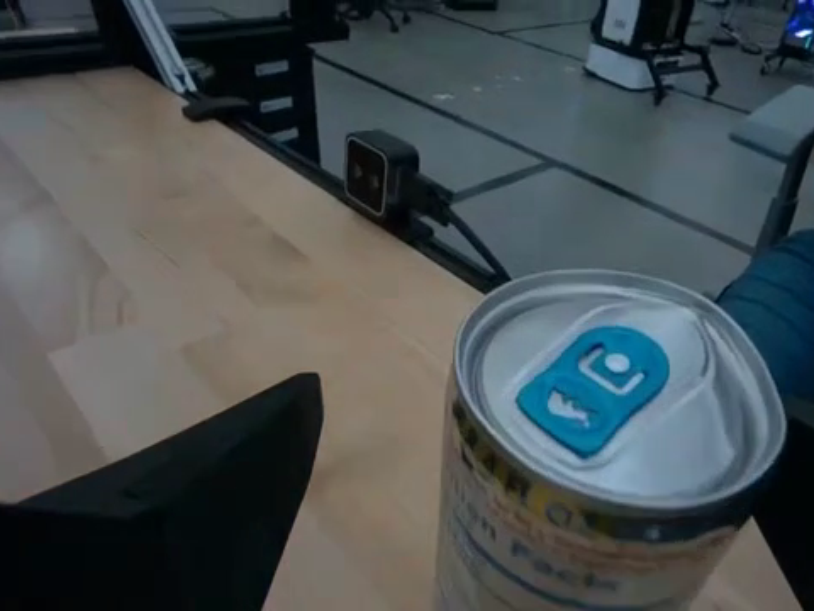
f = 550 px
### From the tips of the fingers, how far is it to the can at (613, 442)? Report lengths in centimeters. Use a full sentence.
The separation between the fingertips and the can at (613, 442) measures 3.2 cm.

